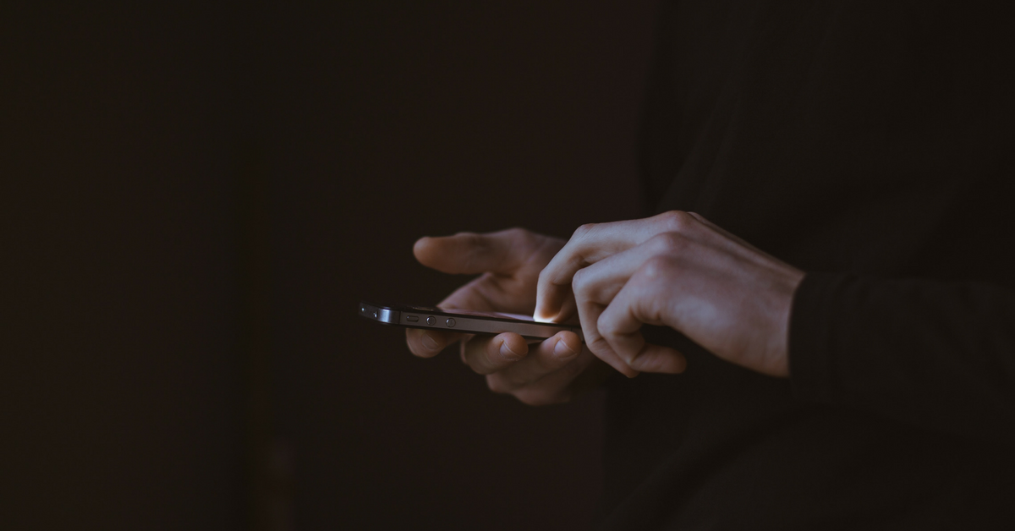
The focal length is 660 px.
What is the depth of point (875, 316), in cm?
21.9
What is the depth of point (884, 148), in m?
0.262
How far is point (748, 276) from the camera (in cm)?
24.2
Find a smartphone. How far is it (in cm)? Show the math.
Position in the image: (463, 320)
Edge pixels: (359, 309), (580, 332)
Apparent span = √((580 − 359)² + (332 − 309)²) = 222 px
Actual span ≈ 11.3 cm
Depth = focal length × actual span / apparent span = 660 × 11.3 / 222 = 33.6 cm
